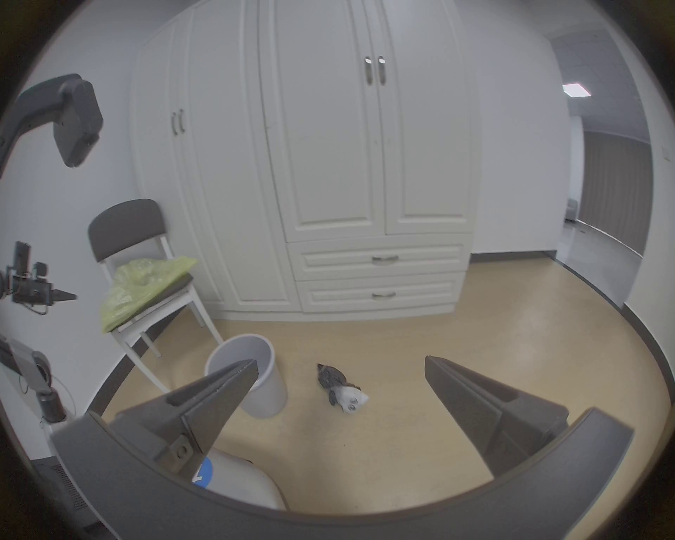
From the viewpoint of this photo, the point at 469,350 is 650mm away.
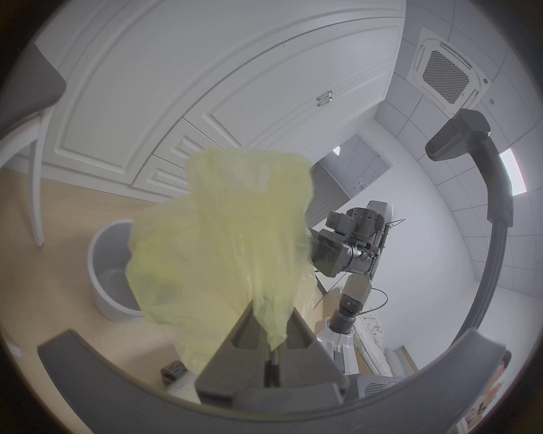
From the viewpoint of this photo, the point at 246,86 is 422mm away.
